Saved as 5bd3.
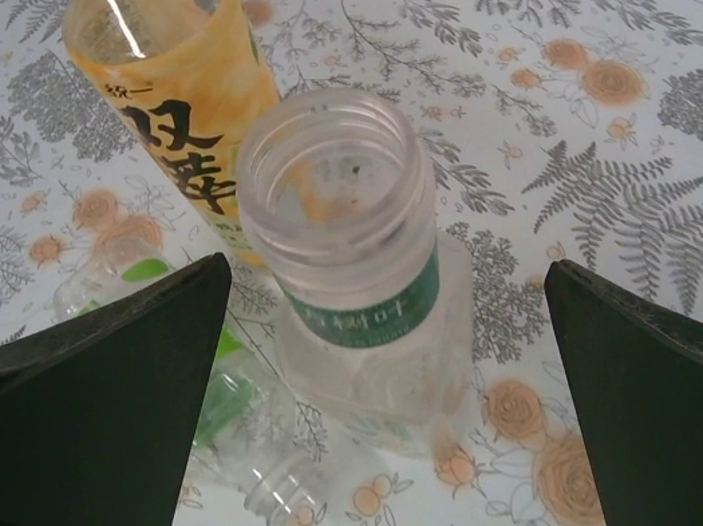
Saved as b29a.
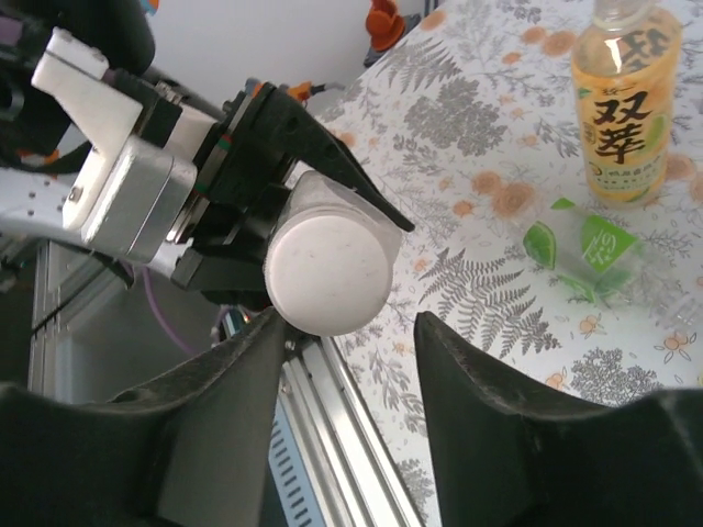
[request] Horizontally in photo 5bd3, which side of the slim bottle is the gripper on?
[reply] Right
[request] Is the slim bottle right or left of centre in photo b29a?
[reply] Right
